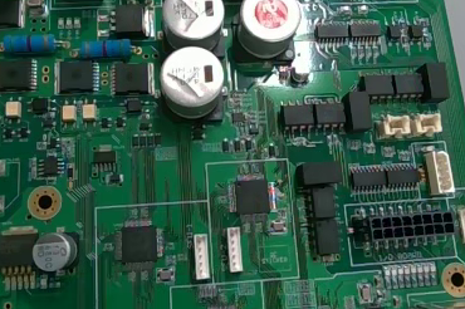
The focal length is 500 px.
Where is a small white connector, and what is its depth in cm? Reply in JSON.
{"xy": [439, 166], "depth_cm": 14.9}
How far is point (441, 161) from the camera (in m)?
0.149
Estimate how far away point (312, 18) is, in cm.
16.2
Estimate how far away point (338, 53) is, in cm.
15.9
